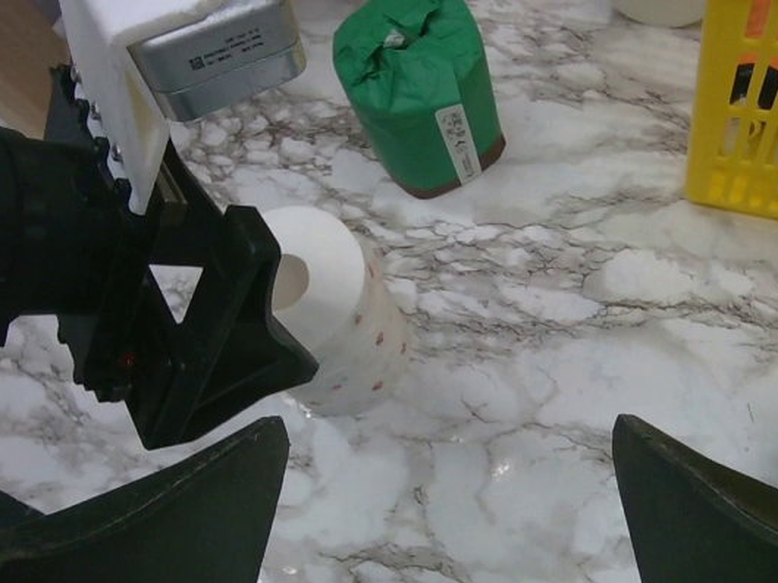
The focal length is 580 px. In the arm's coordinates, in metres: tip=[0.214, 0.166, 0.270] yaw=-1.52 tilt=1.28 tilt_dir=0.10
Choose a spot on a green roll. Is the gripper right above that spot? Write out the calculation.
Green roll: at (411, 65)
Spot straight below the gripper: (524, 535)
Gap right in the image ≈ -0.051 m
Gap up in the image ≈ 0.285 m
Image right, in the arm's axes = (cos(yaw), sin(yaw)) = (cos(-1.52), sin(-1.52)) = (0.051, -0.999)
Image up, in the arm's axes = (-sin(yaw), cos(yaw)) = (0.999, 0.051)
Move = gap right × image right + gap up × image up = -0.051 × (0.051, -0.999) + 0.285 × (0.999, 0.051) = (0.282, 0.065) m
New position = tip + move = (0.214, 0.166) + (0.282, 0.065) = (0.496, 0.231) m
Length of the move = √(0.282² + 0.065²) = 0.289 m
Lined up (within 0.02 m)? 0.289 ≥ 0.02, so no
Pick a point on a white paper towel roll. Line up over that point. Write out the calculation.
White paper towel roll: at (333, 301)
Spot straight below the gripper: (524, 535)
Gap right in the image ≈ -0.095 m
Gap up in the image ≈ 0.120 m
Image right, in the arm's axes = (cos(yaw), sin(yaw)) = (cos(-1.52), sin(-1.52)) = (0.051, -0.999)
Image up, in the arm's axes = (-sin(yaw), cos(yaw)) = (0.999, 0.051)
Move = gap right × image right + gap up × image up = -0.095 × (0.051, -0.999) + 0.120 × (0.999, 0.051) = (0.115, 0.101) m
New position = tip + move = (0.214, 0.166) + (0.115, 0.101) = (0.329, 0.267) m
Length of the move = √(0.115² + 0.101²) = 0.153 m
Lined up already (within 0.02 m)? 0.153 ≥ 0.02, so no
